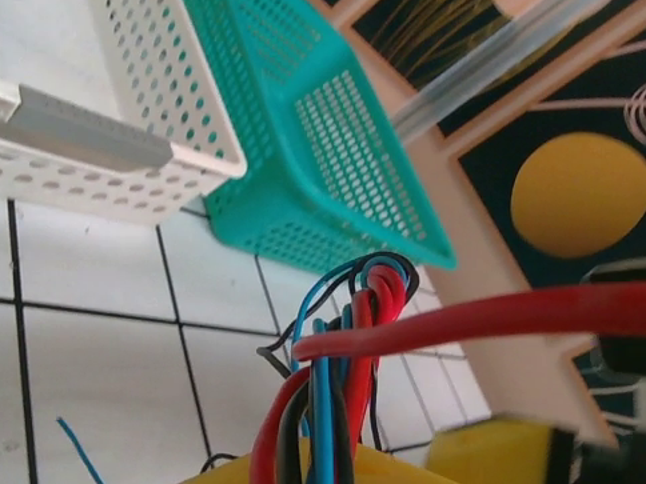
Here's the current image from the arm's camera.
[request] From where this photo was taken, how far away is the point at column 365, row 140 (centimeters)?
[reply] 61.2 cm
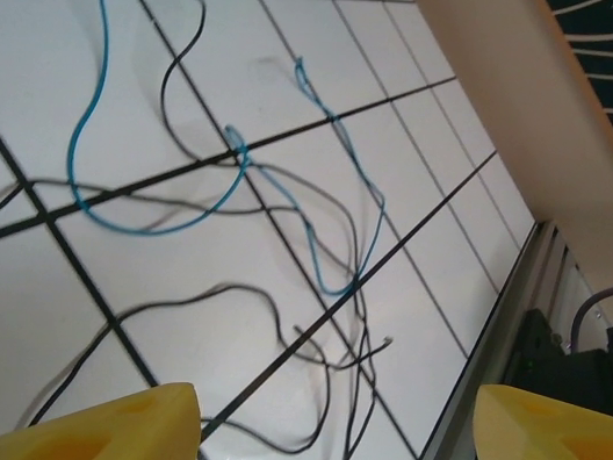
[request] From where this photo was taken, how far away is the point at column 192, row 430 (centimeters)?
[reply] 9.2 cm
